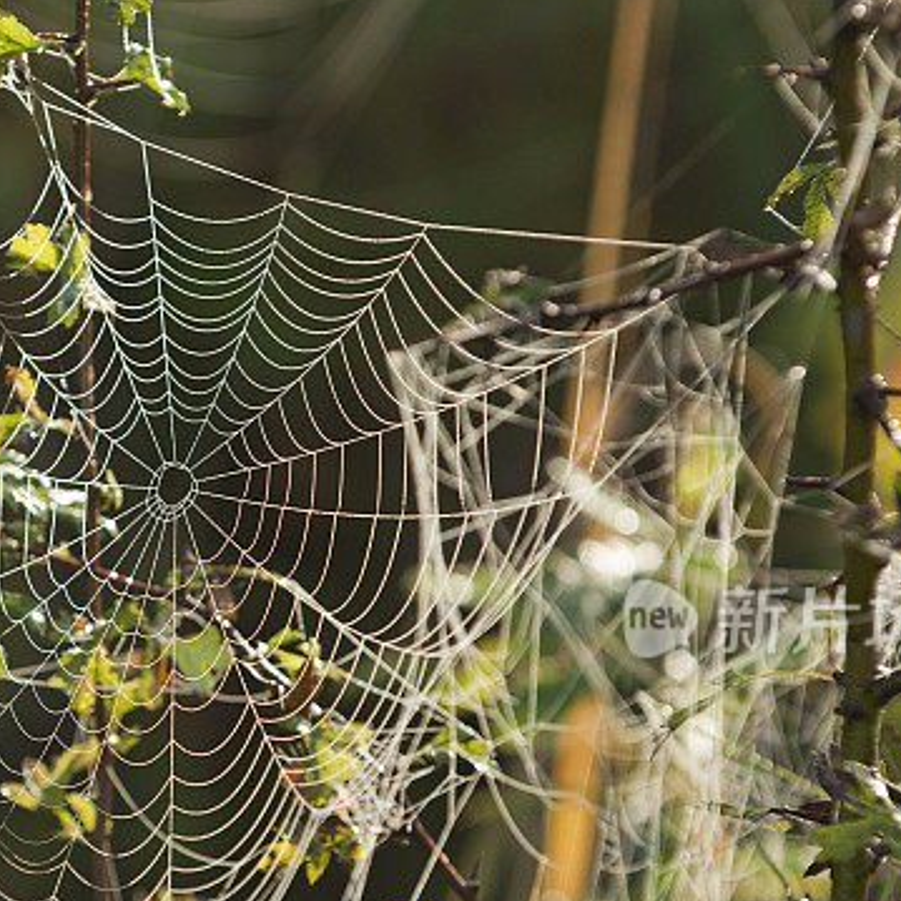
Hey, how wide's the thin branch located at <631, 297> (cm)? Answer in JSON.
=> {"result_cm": 0.4}
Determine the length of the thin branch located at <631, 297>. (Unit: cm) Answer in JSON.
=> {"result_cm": 9.0}
